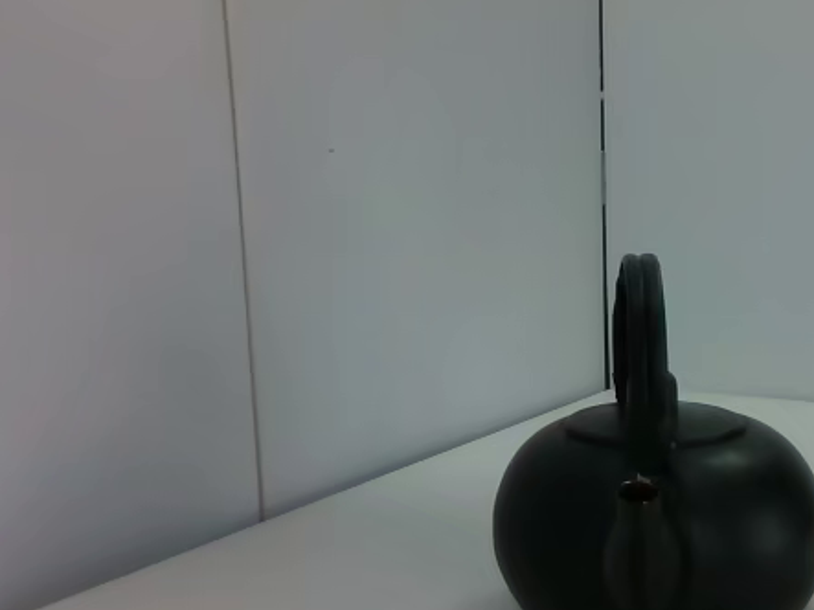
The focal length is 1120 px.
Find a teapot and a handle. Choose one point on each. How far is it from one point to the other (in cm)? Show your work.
Teapot: at (662, 522), depth ≈ 39.4 cm
Handle: at (647, 388), depth ≈ 42.5 cm
Offset across the image ≈ 4.6 cm
Depth offset = 42.5 - 39.4 = 3.1 cm
Distance = √(offset across the image² + depth offset²) = √(4.6² + 3.1²) = 5.5 cm
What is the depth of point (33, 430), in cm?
54.0
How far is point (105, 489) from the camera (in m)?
0.575
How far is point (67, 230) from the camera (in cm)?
54.5
